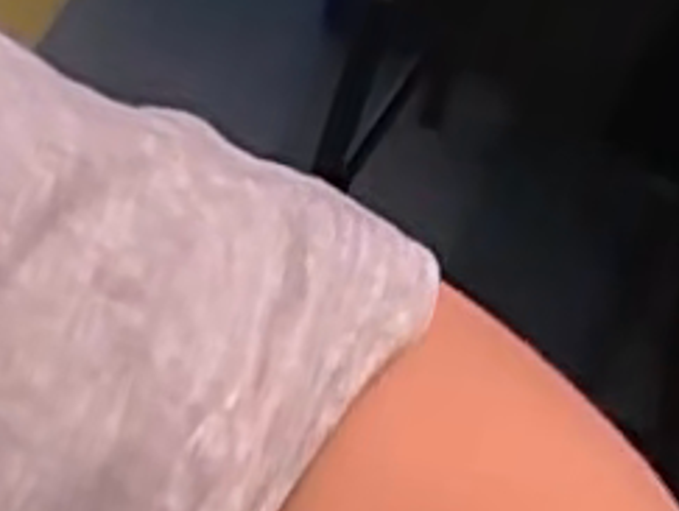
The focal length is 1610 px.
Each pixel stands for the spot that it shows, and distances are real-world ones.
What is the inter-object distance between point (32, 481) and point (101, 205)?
0.125ft

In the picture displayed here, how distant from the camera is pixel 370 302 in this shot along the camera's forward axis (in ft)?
0.822

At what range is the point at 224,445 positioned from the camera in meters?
0.227

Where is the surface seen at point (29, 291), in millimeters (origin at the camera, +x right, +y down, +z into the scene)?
(-40, 5, 214)

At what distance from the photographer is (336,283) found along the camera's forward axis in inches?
9.81

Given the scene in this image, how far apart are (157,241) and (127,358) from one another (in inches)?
0.70

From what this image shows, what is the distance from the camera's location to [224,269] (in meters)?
0.236

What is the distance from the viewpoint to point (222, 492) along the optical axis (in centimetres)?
22.6

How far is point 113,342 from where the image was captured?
220mm

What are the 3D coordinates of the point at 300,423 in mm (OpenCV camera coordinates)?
(-6, 25, 238)

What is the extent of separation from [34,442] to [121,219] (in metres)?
0.032

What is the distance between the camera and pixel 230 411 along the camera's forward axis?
9.05 inches

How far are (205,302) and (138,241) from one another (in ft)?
0.043

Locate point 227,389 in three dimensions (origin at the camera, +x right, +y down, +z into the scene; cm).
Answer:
(-1.6, 1.9, 22.9)

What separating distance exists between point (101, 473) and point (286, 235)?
0.161 feet

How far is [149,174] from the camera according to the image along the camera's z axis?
9.04 inches

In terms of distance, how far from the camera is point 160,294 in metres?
0.225
